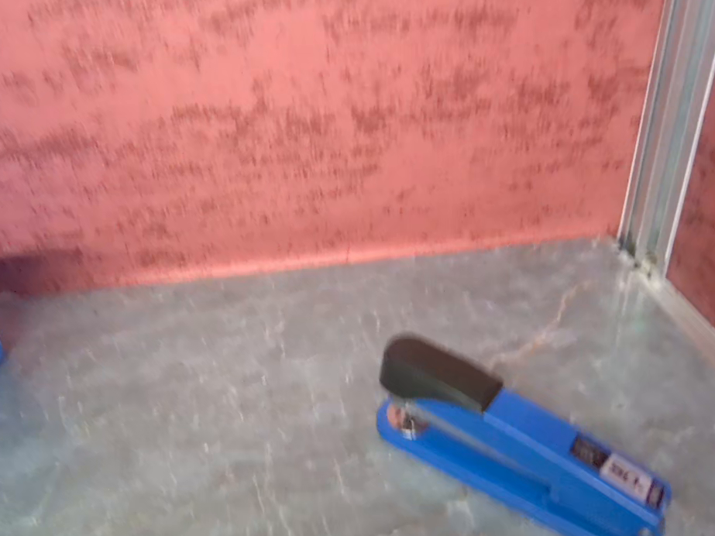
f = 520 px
Confirm or deny: the stapler is wider than 0.032 metres. (yes/no) yes
